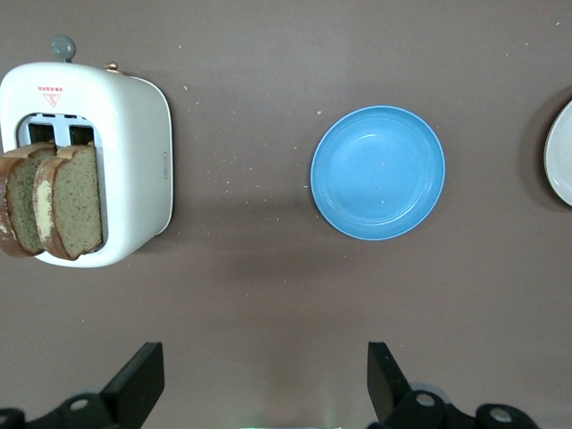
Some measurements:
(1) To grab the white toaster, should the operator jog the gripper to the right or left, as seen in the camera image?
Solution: left
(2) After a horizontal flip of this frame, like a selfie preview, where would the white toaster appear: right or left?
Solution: right
